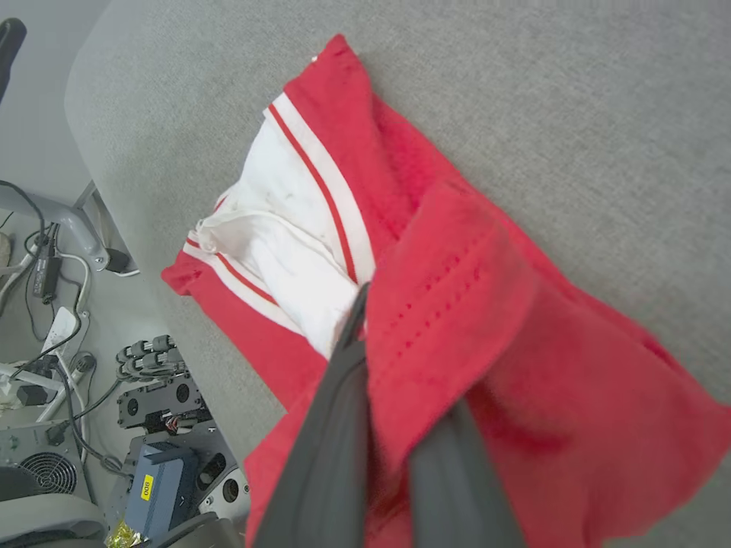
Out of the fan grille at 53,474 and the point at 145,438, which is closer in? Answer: That would be the point at 145,438.
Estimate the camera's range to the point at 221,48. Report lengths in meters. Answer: Estimated at 0.301 meters.
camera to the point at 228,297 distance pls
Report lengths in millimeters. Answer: About 239 millimeters from the camera.
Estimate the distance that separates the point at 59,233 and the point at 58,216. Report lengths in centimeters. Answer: Approximately 18.1 centimeters.
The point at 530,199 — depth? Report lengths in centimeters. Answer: I'd say 17.0 centimeters.
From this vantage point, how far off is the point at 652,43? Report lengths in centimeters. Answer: Close to 16.3 centimeters.
